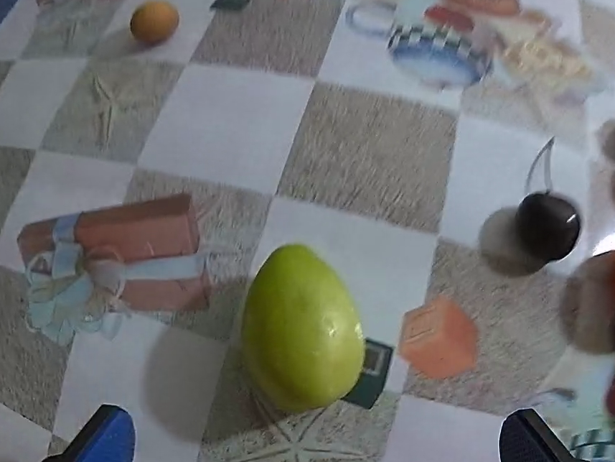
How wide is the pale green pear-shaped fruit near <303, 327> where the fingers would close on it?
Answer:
I'd say 3.8 cm.
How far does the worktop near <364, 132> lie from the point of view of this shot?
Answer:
Approximately 18.2 cm.
